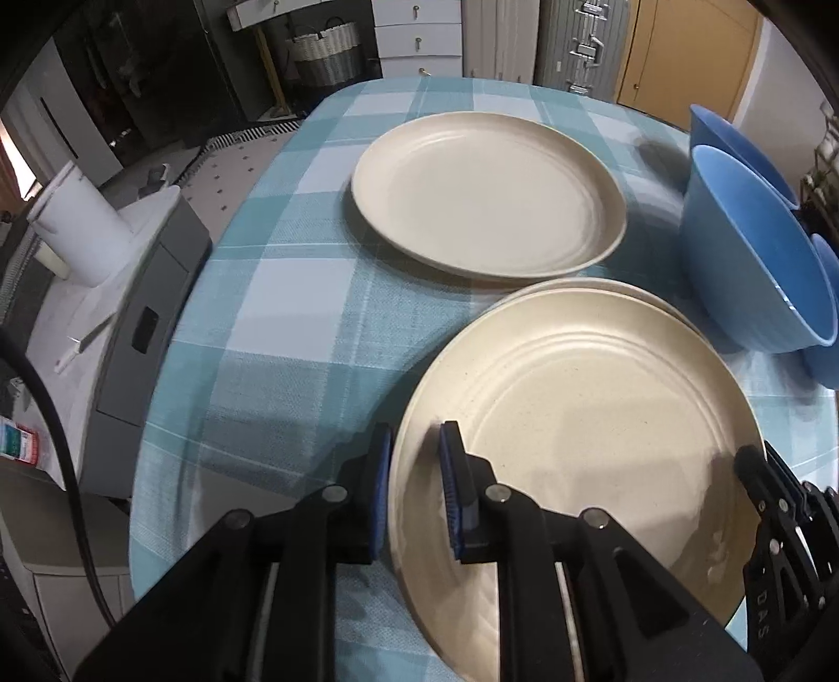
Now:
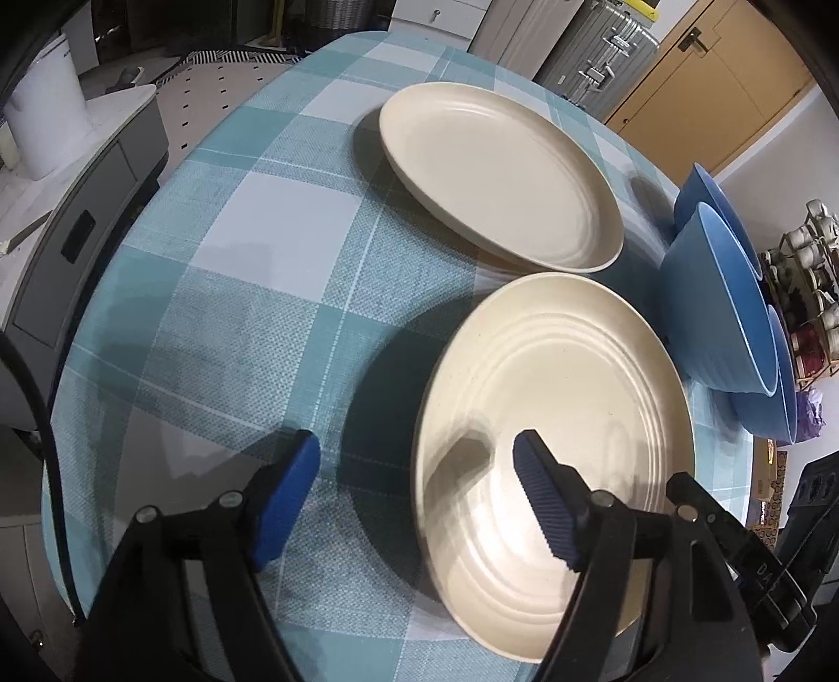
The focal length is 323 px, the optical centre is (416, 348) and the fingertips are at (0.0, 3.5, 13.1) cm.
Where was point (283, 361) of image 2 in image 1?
[306, 417]
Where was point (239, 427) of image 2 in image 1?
[276, 474]
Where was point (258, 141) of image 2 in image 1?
[263, 229]
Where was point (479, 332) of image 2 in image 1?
[465, 371]
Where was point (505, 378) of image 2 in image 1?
[506, 410]
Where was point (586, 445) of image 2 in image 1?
[621, 453]
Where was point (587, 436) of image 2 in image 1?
[621, 446]
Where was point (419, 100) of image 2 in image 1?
[391, 149]
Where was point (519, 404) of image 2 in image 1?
[527, 433]
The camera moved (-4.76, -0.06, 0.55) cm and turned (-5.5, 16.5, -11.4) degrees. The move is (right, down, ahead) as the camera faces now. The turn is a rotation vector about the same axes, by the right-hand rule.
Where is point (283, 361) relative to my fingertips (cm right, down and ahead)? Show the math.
Same point in image 1: (306, 417)
Lens distortion: small
Corrected for the turn = (306, 417) rotated by (5.5, -16.5, 11.4) degrees = (179, 357)
Parallax in x = 179 − 283 = -104 px
Pixels from centre = 179 − 416 = -237 px
Depth = (focal length × move right − pixels from centre × move ahead) ÷ parallax = (323 × (-4.76) − (-237) × 0.55) ÷ (-104) = (-1537.48 − (-130.35)) ÷ (-104) = -1407.13 ÷ (-104) = 13.5 cm
Right of the camera ≈ -6.0 cm
Down from the camera ≈ 0.6 cm
Offset = (right, down, depth) − fingertips = (-6.0, 0.6, 13.5) − (0.0, 3.5, 13.1) = (-6.0, -2.9, 0.4) cm
Is that point where the fingertips would close? no
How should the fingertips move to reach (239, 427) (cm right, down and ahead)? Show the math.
Same point in image 1: (276, 474)
Lens distortion: large, but it has little effect on this depth
Corrected for the turn = (276, 474) rotated by (5.5, -16.5, 11.4) degrees = (128, 416)
Parallax in x = 128 − 239 = -111 px
Pixels from centre = 128 − 416 = -288 px
Depth = (focal length × move right − pixels from centre × move ahead) ÷ parallax = (323 × (-4.76) − (-288) × 0.55) ÷ (-111) = (-1537.48 − (-158.4)) ÷ (-111) = -1379.08 ÷ (-111) = 12.4 cm
Right of the camera ≈ -7.8 cm
Down from the camera ≈ 3.5 cm
Offset = (right, down, depth) − fingertips = (-7.8, 3.5, 12.4) − (0.0, 3.5, 13.1) = (-7.8, 0.0, -0.7) cm
Is that point where the fingertips would close? no
